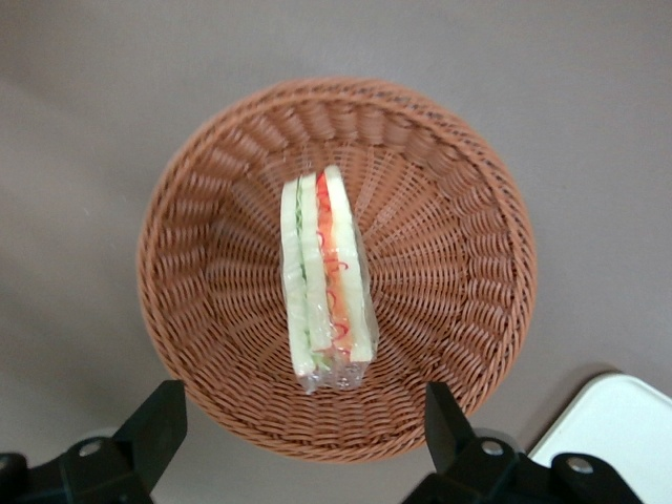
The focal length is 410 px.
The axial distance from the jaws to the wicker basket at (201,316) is 0.176 m.
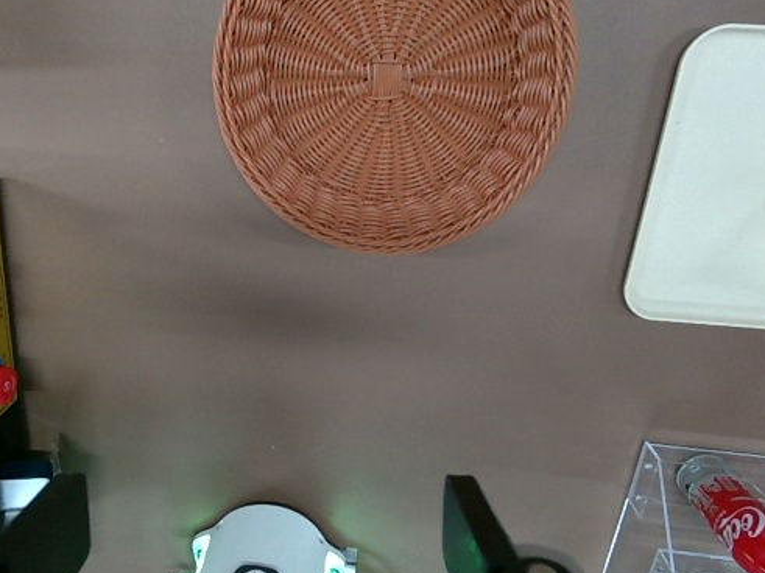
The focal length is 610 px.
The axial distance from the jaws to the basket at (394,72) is 0.397 m.
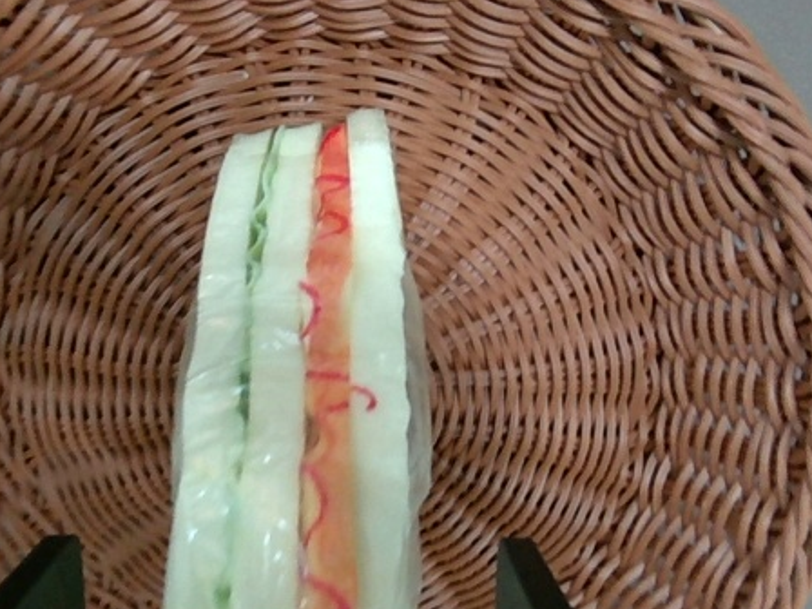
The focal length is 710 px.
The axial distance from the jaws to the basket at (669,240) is 0.059 m.
